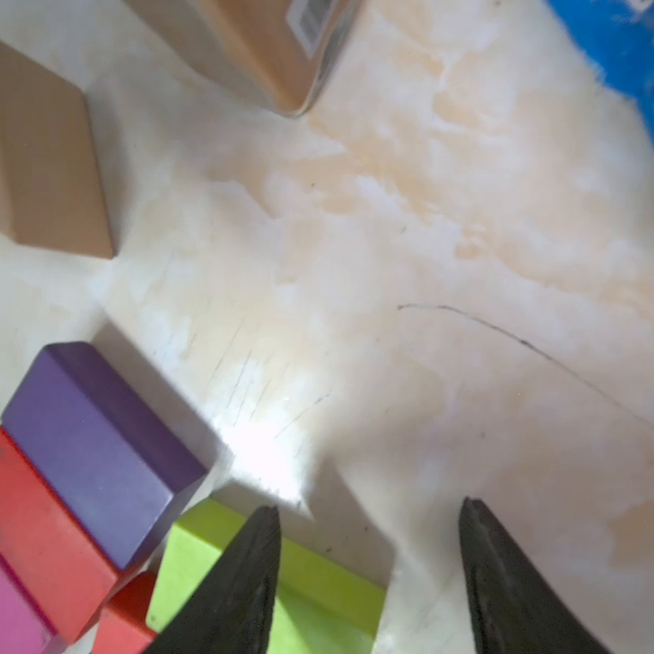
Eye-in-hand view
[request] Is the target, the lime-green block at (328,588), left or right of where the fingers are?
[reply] left
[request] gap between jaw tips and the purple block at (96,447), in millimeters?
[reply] 86
